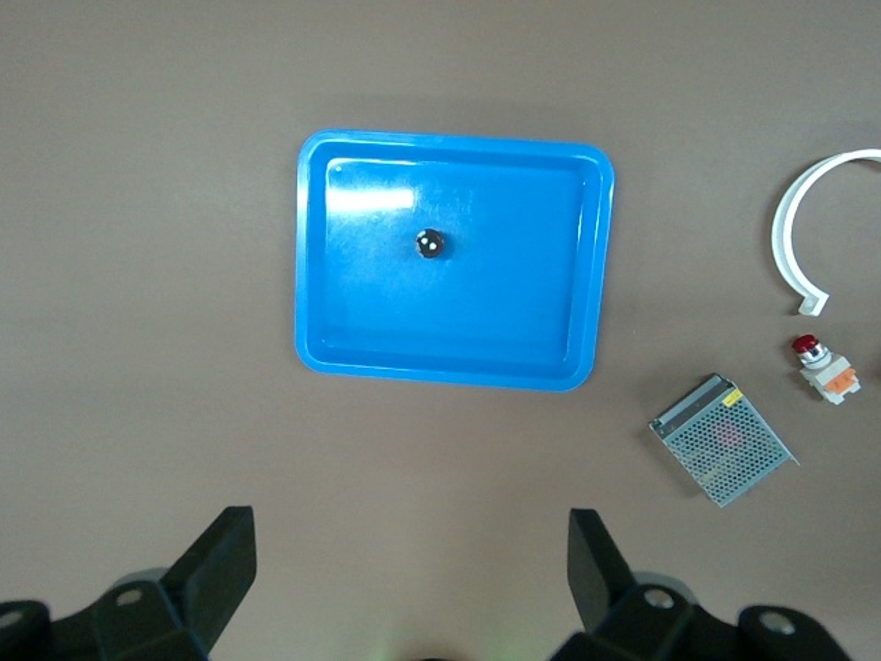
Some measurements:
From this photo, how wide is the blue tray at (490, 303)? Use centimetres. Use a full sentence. The physical width of the blue tray at (490, 303) comes out to 33.3 centimetres.
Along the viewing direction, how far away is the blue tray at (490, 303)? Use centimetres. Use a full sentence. The blue tray at (490, 303) sits 60.8 centimetres from the camera.
